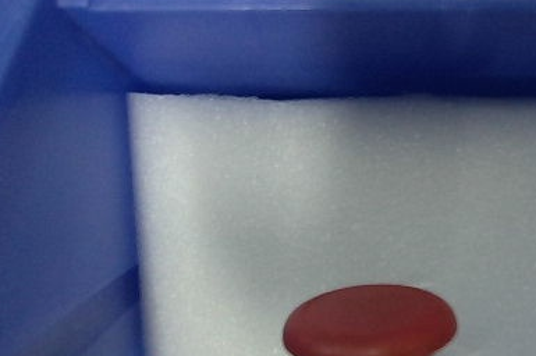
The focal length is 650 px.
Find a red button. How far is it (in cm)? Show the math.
Position in the image: (368, 335)
Endpoints: (284, 335), (454, 335)
Apparent size = 454 − 284 = 170 px
Real size ≈ 4.0 cm
Distance from the camera = focal length × real size ÷ apparent size = 650 × 4.0 ÷ 170 = 15.3 cm
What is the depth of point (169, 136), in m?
0.189
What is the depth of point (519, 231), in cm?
19.4
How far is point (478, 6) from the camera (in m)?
0.148
